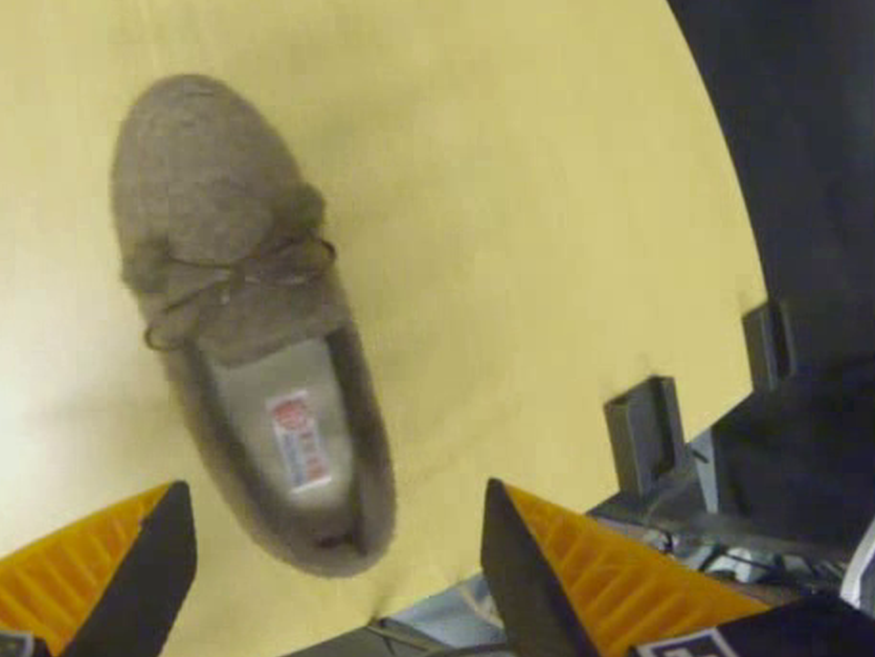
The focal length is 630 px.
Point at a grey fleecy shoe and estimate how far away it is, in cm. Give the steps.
Pixel: (221, 211)
Opposite edges: (160, 353), (347, 302)
Apparent span = sqrt((347 - 160)^2 + (353 - 302)^2) = 194 px
Physical span: about 7.0 cm
Depth = focal length * physical span / apparent span = 630 * 7.0 / 194 = 22.7 cm
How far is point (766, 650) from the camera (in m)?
0.061
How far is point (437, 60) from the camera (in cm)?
35.6
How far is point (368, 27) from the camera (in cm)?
33.9
